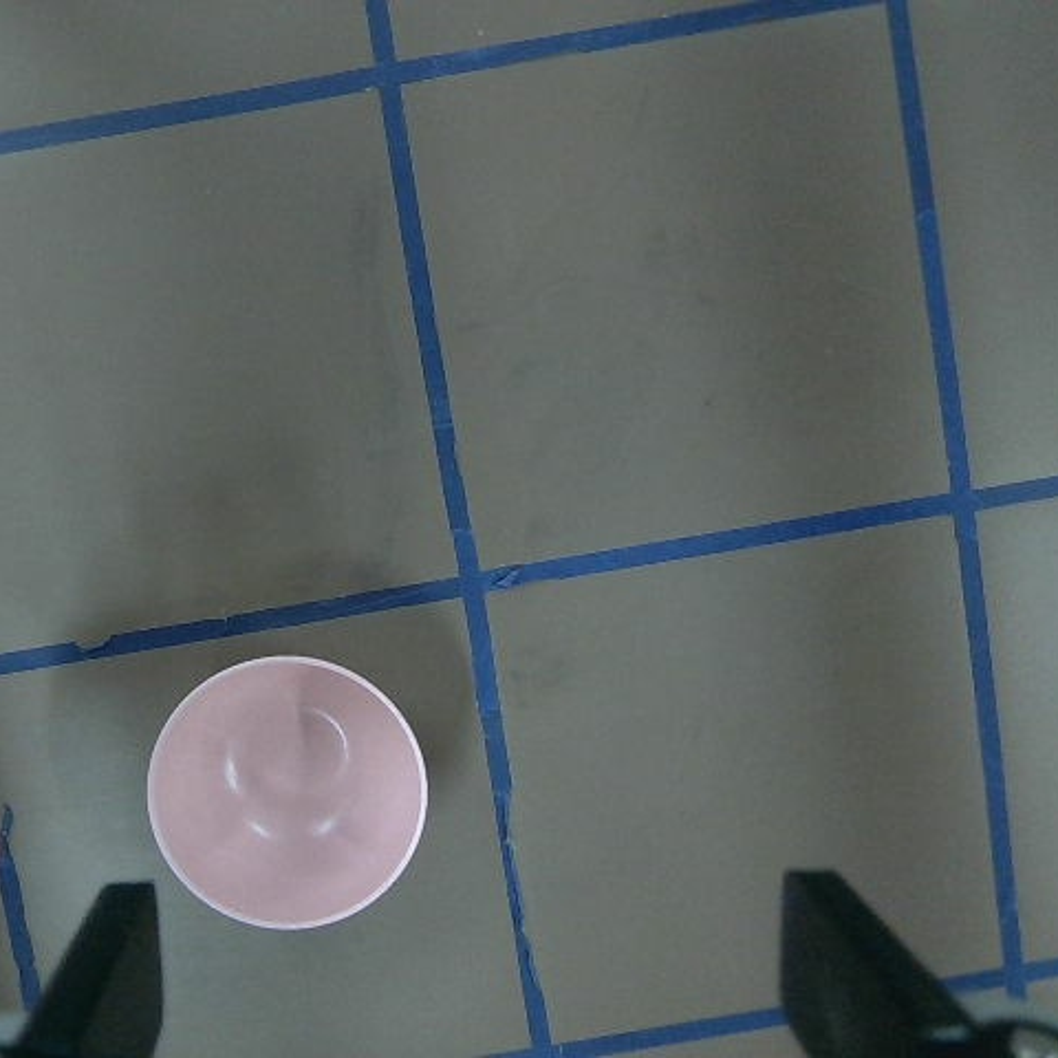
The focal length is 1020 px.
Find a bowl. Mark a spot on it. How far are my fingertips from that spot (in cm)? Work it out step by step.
Where the fingertips would meet: at (464, 901), depth ≈ 16.0 cm
Bowl: at (287, 776), depth ≈ 49.3 cm
Ahead = object depth − fingertip depth = 49.3 − 16.0 = 33.3 cm
Right of the fingertips ≈ -6.0 cm
Down from the fingertips ≈ 6.0 cm
Distance = √(ahead² + right² + down²) = √(33.3² + (-6.0)² + 6.0²) = 34.4 cm
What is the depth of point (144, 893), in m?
0.144
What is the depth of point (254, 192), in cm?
47.0
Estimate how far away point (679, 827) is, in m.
0.493
